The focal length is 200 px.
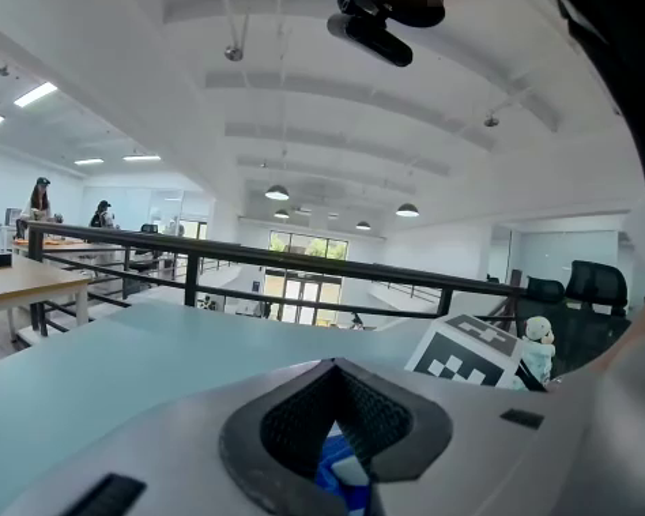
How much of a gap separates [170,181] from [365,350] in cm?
592.0

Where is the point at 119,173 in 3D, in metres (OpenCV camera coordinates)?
(-5.529, -2.439, 3.728)

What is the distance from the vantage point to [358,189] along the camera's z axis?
591.4 cm

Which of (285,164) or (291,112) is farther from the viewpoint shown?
(285,164)

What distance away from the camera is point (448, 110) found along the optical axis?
289.0 cm

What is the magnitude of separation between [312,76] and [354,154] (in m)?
2.201

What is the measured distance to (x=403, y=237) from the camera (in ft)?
21.344

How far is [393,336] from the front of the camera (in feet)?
2.702

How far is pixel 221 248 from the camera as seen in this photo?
89.5 cm

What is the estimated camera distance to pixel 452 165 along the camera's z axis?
4.455m

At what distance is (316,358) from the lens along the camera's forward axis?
0.530 metres

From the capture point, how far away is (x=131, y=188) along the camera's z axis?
3.975m

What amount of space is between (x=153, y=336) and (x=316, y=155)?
5.224 meters

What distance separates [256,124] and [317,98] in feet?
4.626

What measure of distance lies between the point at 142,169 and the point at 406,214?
678.2 cm

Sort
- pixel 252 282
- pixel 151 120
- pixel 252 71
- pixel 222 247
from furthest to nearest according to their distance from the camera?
pixel 252 282, pixel 252 71, pixel 151 120, pixel 222 247

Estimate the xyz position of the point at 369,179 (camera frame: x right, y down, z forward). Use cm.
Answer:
(133.0, -216.4, 547.2)

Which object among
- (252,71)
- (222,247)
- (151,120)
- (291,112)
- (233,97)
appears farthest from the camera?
(291,112)

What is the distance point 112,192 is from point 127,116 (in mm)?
4552

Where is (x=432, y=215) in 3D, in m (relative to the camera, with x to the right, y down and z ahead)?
(3.018, -1.140, 5.364)

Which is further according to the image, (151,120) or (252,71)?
(252,71)

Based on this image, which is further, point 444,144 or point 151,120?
point 444,144

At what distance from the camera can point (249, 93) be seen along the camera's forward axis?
9.267 feet
